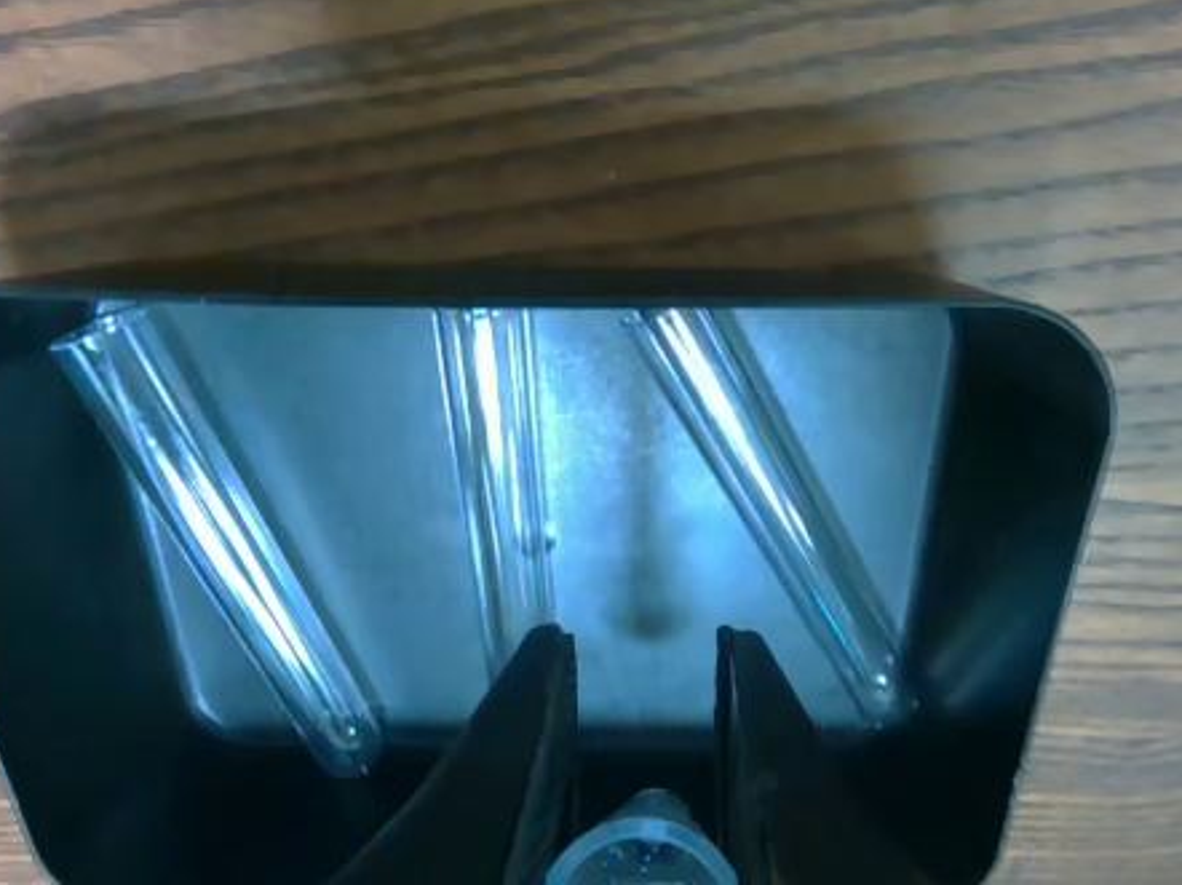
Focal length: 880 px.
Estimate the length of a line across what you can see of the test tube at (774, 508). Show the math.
Actual size: about 1.8 cm
Edges: (746, 525), (820, 482)
Size in the image = sqrt((820 - 746)^2 + (525 - 482)^2) = 86 px
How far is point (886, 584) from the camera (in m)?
0.188
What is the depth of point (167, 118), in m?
0.149
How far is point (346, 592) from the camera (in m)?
0.188
